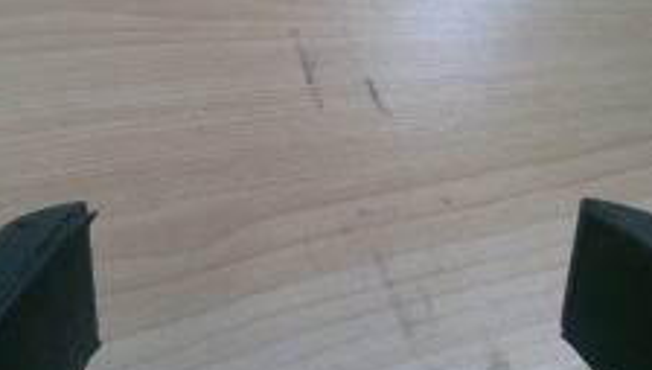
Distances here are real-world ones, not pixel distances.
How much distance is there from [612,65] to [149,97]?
6.92 inches

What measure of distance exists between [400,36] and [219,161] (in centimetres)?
9.4

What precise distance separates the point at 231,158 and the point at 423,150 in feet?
0.21

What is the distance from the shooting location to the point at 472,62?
245 mm

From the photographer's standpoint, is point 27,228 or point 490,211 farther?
point 490,211

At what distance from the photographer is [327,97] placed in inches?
8.75

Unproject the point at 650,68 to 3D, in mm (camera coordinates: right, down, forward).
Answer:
(124, -45, 256)

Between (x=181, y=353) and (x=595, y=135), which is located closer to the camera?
(x=181, y=353)

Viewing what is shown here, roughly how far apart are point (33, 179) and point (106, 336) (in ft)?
0.19

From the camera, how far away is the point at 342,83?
227 millimetres

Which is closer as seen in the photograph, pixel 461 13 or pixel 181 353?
pixel 181 353

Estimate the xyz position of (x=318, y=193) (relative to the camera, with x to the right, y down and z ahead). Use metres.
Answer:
(-0.003, 0.003, 0.195)

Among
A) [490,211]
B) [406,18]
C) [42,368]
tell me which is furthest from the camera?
[406,18]

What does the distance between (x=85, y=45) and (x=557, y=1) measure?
19.3 centimetres

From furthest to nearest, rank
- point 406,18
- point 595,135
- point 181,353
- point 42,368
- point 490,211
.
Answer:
point 406,18, point 595,135, point 490,211, point 181,353, point 42,368

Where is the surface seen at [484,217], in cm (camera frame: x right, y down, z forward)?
(4.8, 1.0, 19.9)

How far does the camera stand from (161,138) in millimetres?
200

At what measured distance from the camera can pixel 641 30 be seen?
0.27 m

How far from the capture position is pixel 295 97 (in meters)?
0.22

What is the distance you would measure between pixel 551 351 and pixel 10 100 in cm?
18.3

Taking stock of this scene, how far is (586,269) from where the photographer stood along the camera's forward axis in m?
0.10

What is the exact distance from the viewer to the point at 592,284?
99 millimetres

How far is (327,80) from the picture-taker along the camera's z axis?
0.748ft
